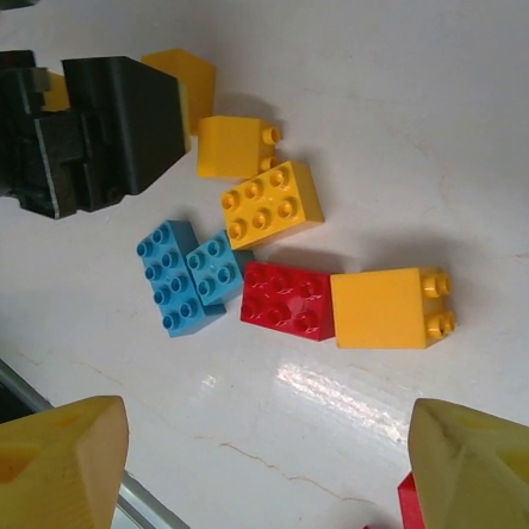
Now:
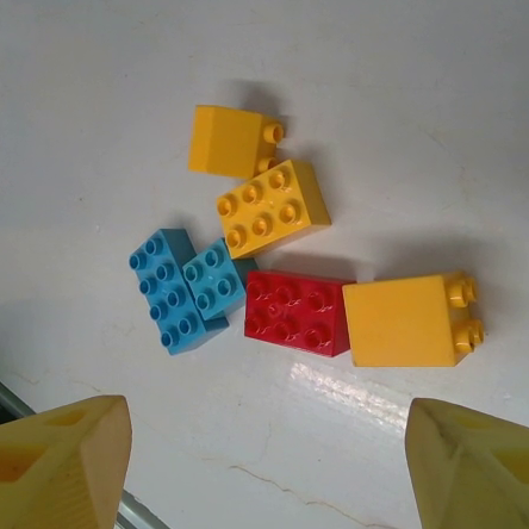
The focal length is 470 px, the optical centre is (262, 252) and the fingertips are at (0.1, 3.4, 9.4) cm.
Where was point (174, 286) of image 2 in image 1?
[178, 273]
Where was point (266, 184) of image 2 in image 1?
[266, 182]
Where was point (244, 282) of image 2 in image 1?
[242, 272]
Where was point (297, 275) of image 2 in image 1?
[290, 266]
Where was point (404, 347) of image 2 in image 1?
[382, 331]
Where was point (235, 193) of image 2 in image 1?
[238, 190]
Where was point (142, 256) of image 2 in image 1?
[149, 245]
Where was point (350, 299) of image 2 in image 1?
[337, 289]
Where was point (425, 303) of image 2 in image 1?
[402, 293]
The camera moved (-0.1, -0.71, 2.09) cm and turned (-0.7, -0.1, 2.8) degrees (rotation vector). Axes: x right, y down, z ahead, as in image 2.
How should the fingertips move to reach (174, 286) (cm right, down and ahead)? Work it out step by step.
Match in image 1: (178, 273)
Lens distortion: small
Corrected for the turn = (178, 273) rotated by (0.7, 0.1, -2.8) degrees = (180, 271)
Shift in y = 271 - 286 = -15 px
Pixels from centre = 271 - 252 = 19 px
Depth = (focal length * move down - pixels from centre * move ahead) / shift = (470 * (-0.71) - 19 * 2.09) / (-15) = (-333.7 - 39.71) / (-15) = -373.41 / (-15) = 24.9 cm
Right of the camera = (x - centre x) * depth / focal length = (174 - 262) * 24.9 / 470 = -4.7 cm
Down from the camera = (y - centre y) * depth / focal length = (286 - 252) * 24.9 / 470 = 1.8 cm
From the fingertips = (right, down, depth) - fingertips = (-4.7, 1.8, 24.9) - (0.1, 3.4, 9.4) = (-4.8, -1.6, 15.5) cm
Is that point where the fingertips would close? no
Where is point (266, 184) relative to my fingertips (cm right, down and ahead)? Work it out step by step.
Match in image 1: (266, 182)
Lens distortion: small
Corrected for the turn = (266, 182) rotated by (0.7, 0.1, -2.8) degrees = (263, 176)
Shift in y = 176 - 184 = -8 px, too small to triangulate
Depth by eye ~ 21.3 cm
Right of the camera = (x - centre x) * depth / focal length = (266 - 262) * 21.3 / 470 = 0.2 cm
Down from the camera = (y - centre y) * depth / focal length = (184 - 252) * 21.3 / 470 = -3.1 cm
From the fingertips = (right, down, depth) - fingertips = (0.2, -3.1, 21.3) - (0.1, 3.4, 9.4) = (0.1, -6.5, 11.9) cm
Is that point where the fingertips would close? no
